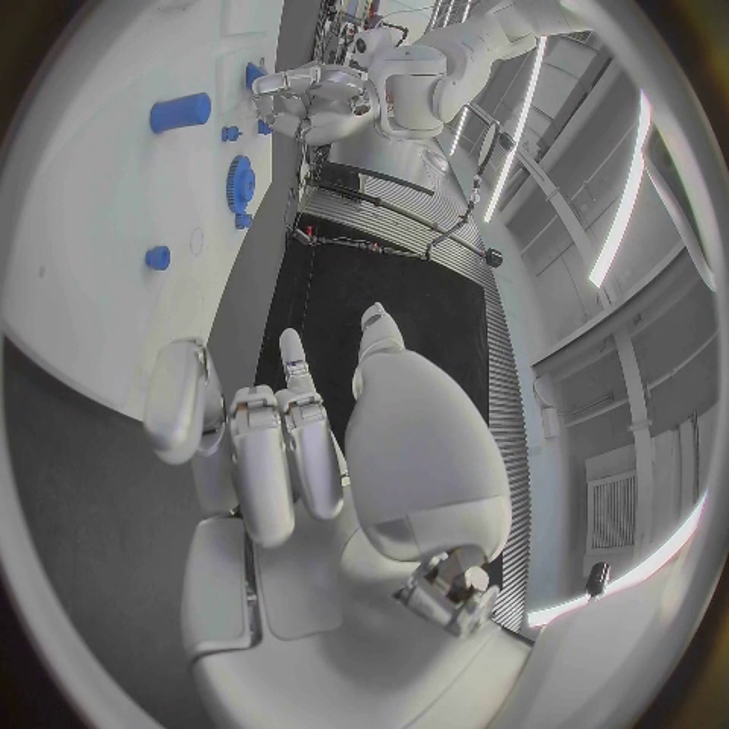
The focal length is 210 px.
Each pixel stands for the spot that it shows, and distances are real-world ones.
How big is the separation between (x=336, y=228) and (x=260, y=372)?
70.6 cm

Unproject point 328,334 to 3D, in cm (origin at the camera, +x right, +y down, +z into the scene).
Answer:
(-13.0, -11.0, 92.3)

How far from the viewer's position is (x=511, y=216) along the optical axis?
2.335 meters

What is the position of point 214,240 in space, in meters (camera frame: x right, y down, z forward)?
(-0.170, -0.119, 0.192)

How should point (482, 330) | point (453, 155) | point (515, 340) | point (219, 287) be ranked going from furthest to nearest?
point (453, 155) → point (515, 340) → point (482, 330) → point (219, 287)

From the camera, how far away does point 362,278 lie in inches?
41.32

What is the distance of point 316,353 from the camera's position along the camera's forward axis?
88.9 cm

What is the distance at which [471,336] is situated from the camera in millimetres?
1245

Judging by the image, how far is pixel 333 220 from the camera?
3.270 feet

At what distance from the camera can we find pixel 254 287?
40.2 centimetres

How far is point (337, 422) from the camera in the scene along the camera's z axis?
0.845 m

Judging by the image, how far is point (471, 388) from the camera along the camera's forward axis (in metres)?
1.152

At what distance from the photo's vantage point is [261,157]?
10.02 inches

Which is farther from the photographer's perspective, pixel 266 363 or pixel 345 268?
pixel 345 268

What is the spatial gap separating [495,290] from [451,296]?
916 mm

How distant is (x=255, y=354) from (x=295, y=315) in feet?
1.409

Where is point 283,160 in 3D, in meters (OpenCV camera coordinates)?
(-0.176, -0.391, 0.376)

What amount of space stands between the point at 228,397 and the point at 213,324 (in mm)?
138

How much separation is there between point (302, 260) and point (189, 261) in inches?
35.21

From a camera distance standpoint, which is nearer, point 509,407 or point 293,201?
point 293,201

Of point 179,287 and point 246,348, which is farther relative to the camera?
point 246,348

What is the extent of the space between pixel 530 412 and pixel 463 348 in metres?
1.111

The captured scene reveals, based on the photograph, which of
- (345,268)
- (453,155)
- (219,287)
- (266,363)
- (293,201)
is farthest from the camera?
(453,155)
